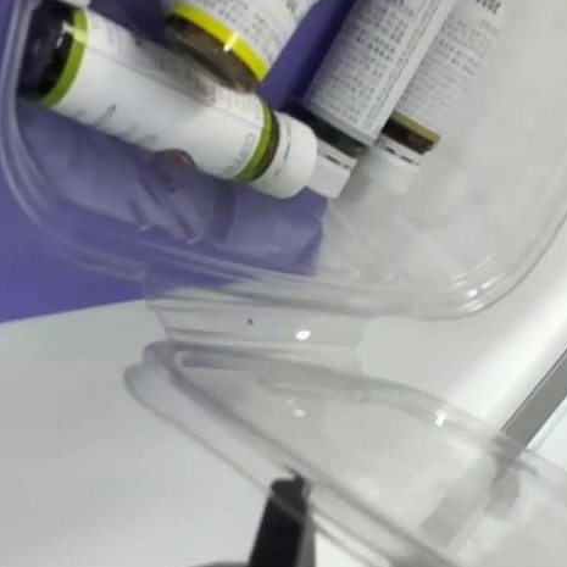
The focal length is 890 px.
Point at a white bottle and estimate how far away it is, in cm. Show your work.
Pixel: (374, 54)
Endpoints: (331, 48), (403, 91)
Span in pixels = √((403 − 331)² + (91 − 48)²) = 84 px
Actual span ≈ 2.5 cm
Distance from the camera = focal length × actual span / span in pixels = 890 × 2.5 / 84 = 26.5 cm
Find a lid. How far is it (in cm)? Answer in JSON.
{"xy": [392, 164], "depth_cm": 29.7}
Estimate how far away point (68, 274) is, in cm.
26.1
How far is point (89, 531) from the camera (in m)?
0.33
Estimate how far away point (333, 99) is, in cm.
25.1
